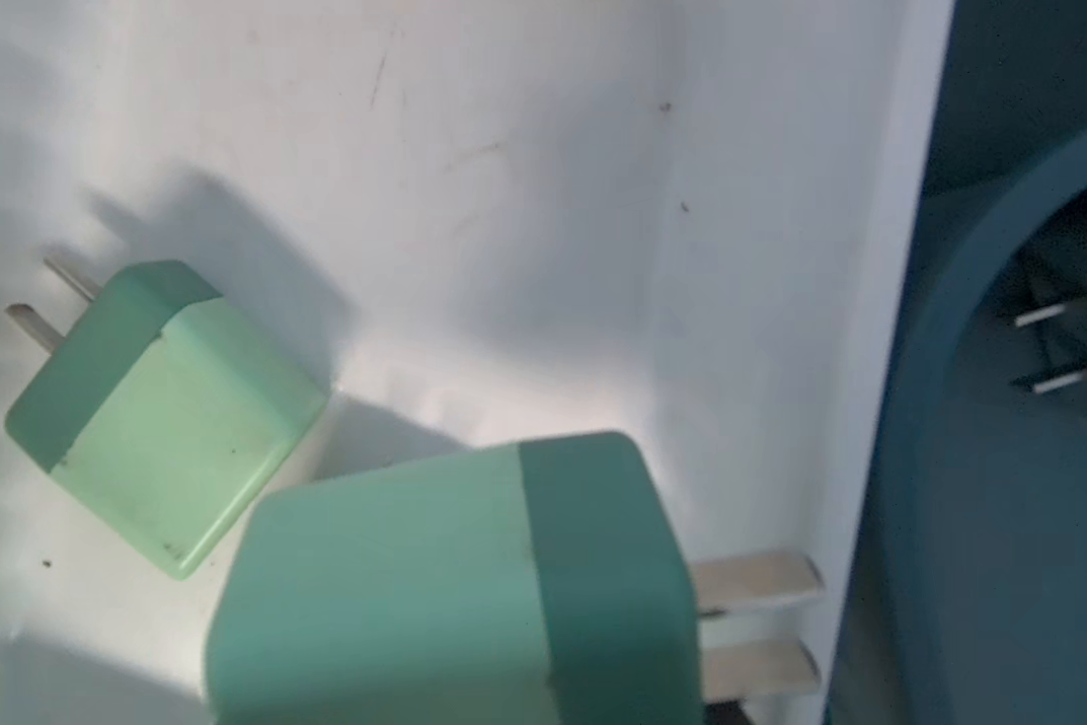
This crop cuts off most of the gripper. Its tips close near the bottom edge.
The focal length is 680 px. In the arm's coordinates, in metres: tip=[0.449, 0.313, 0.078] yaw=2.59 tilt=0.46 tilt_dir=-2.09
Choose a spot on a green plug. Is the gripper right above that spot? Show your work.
Green plug: pixel (434, 670)
Where the gripper would land: (493, 697)
Error right in the image ~ -0.007 m
Error up in the image ~ 0.018 m
Image right, in the arm's axes = (cos(yaw), sin(yaw)) = (cos(2.59), sin(2.59)) = (-0.852, 0.524)
Image up, in the arm's axes = (-sin(yaw), cos(yaw)) = (-0.524, -0.852)
Move = error right * image right + error up * image up = -0.007 * (-0.852, 0.524) + 0.018 * (-0.524, -0.852) = (-0.003, -0.019) m
Target = tip + move = (0.449, 0.313) + (-0.003, -0.019) = (0.446, 0.294) m
Length of the move = sqrt((-0.003)**2 + (-0.019)**2) = 0.019 m
Lined up (within 0.02 m)? 0.019 < 0.02, so yes
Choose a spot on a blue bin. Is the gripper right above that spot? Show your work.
Blue bin: pixel (1066, 670)
Where the gripper would land: (493, 697)
Error right in the image ~ 0.131 m
Error up in the image ~ -0.026 m (measured parallel to the ground, though from here the point appears above the landing spot)
Image right, in the arm's axes = (cos(yaw), sin(yaw)) = (cos(2.59), sin(2.59)) = (-0.852, 0.524)
Image up, in the arm's axes = (-sin(yaw), cos(yaw)) = (-0.524, -0.852)
Move = error right * image right + error up * image up = 0.131 * (-0.852, 0.524) + (-0.026) * (-0.524, -0.852) = (-0.098, 0.091) m
Target = tip + move = (0.449, 0.313) + (-0.098, 0.091) = (0.351, 0.404) m
Length of the move = sqrt((-0.098)**2 + 0.091**2) = 0.134 m
Lined up (within 0.02 m)? 0.134 >= 0.02, so no
